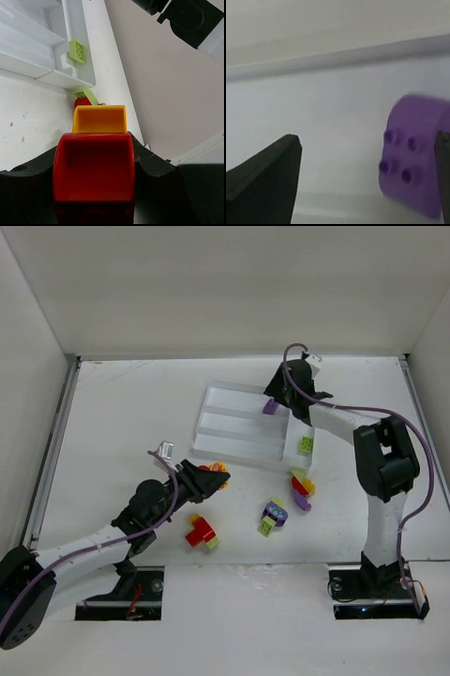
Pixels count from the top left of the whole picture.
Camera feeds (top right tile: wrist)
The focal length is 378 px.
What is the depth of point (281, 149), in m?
0.124
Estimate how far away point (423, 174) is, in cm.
18.2
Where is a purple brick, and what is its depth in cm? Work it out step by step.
Location: (417, 152)
Edges: (406, 206), (426, 96)
Size in the image = √((426 − 406)² + (206 − 96)²) = 112 px
Actual size ≈ 5.6 cm
Depth = focal length × actual size / size in the image = 378 × 5.6 / 112 = 18.9 cm
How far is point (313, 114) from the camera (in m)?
0.252
